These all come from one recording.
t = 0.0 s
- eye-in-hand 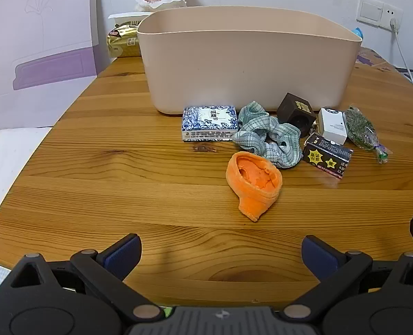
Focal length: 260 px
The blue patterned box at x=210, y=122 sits 289mm from the camera.
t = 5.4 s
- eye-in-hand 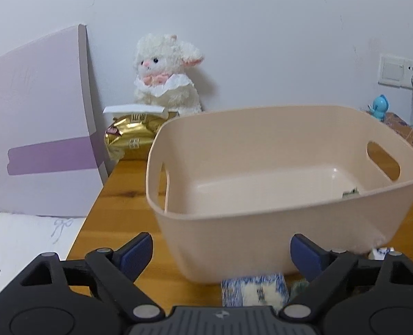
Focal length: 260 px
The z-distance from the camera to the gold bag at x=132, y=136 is 479mm.
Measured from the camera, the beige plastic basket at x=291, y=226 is 196mm away.
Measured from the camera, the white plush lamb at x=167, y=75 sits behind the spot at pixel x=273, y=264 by 285mm.
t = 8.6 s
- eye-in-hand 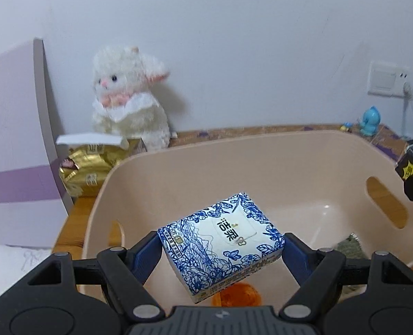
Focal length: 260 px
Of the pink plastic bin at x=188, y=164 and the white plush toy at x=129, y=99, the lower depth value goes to the pink plastic bin.
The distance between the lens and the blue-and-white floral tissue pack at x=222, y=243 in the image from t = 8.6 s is 136mm.
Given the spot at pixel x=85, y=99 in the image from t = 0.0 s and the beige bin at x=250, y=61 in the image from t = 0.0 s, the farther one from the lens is the spot at pixel x=85, y=99 in the image from t = 0.0 s.
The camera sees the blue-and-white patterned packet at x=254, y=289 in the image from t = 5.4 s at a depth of 227mm.
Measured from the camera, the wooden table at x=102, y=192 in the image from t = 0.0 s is 248mm away.
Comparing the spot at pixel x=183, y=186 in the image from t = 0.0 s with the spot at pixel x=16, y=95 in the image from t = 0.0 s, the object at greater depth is the spot at pixel x=16, y=95 in the image from t = 0.0 s.
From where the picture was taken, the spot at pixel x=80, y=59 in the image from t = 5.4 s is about 545mm away.
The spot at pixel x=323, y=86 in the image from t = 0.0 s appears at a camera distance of 300mm.
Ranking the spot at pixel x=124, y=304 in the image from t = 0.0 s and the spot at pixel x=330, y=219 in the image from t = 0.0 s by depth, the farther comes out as the spot at pixel x=330, y=219 in the image from t = 0.0 s.
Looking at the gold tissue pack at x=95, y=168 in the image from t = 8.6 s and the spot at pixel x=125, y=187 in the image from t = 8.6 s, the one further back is the gold tissue pack at x=95, y=168 in the image from t = 8.6 s.
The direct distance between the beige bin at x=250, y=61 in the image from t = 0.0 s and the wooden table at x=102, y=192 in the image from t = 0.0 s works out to 215mm.
